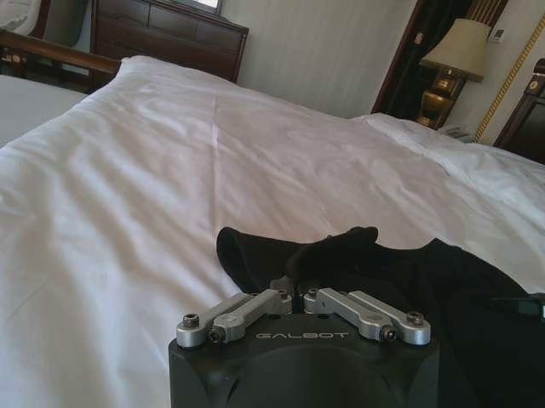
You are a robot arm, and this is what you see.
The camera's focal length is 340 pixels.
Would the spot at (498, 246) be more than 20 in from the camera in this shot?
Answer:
yes
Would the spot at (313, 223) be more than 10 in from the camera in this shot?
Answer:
yes
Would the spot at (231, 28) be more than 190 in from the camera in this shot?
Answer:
no
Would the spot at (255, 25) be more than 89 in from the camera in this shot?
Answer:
yes
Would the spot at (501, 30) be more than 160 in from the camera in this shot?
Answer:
no
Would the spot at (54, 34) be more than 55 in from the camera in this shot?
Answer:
yes
